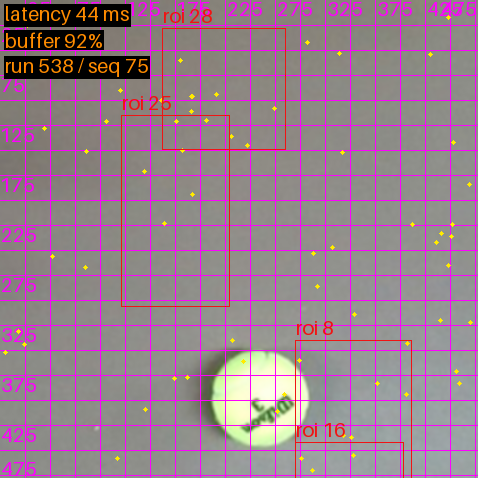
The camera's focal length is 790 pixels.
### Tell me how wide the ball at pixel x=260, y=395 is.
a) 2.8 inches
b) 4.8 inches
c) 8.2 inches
a

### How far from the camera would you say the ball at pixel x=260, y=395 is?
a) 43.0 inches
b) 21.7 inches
b

